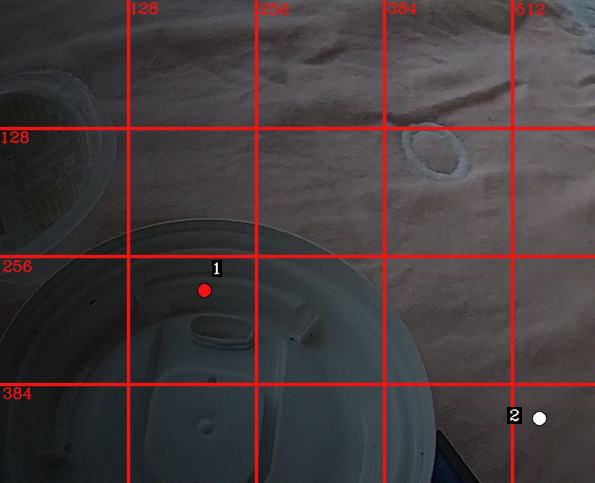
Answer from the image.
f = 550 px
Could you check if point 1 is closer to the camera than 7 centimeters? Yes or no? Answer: no
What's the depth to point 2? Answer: 13.2 centimeters
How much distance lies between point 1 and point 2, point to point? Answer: 9.5 centimeters
